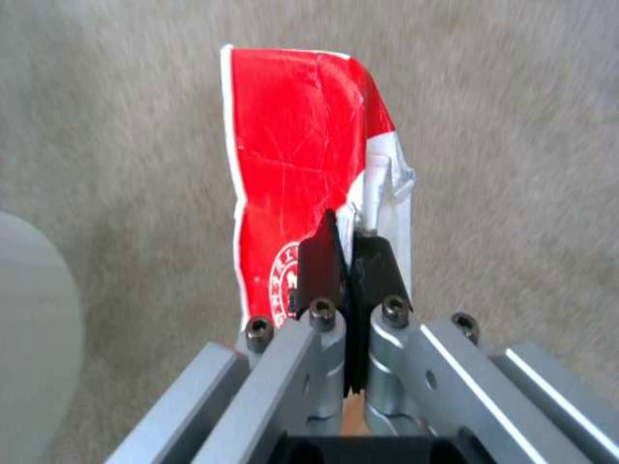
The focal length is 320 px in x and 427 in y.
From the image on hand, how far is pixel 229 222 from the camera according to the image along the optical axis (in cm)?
41.9

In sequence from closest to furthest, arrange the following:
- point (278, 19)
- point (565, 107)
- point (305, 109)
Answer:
point (305, 109) < point (565, 107) < point (278, 19)

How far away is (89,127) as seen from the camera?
47.6 centimetres

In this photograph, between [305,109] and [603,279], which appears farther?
[603,279]

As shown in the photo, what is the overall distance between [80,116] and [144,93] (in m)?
0.106

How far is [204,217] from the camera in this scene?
42.5cm

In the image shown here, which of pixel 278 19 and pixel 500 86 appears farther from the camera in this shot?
pixel 278 19

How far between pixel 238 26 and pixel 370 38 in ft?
0.664

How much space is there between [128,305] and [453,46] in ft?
1.687

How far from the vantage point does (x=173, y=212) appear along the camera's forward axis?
43.1 cm

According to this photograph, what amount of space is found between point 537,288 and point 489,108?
0.180 m

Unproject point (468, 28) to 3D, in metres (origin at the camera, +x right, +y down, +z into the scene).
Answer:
(0.219, -0.214, 0.434)

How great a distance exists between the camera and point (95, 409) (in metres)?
0.393

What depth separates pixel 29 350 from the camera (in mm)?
415

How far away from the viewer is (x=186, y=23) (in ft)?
1.620

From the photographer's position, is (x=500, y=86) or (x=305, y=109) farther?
(x=500, y=86)

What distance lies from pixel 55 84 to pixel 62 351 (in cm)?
32.2

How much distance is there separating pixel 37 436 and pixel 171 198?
27.9 centimetres

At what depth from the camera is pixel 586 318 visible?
0.354m

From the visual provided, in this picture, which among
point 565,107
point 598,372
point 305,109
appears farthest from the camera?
point 565,107

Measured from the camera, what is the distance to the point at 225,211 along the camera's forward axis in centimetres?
42.3

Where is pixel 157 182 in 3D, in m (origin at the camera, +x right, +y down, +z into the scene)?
(-0.220, -0.054, 0.444)

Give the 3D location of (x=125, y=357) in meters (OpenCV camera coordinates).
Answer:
(-0.240, 0.122, 0.401)
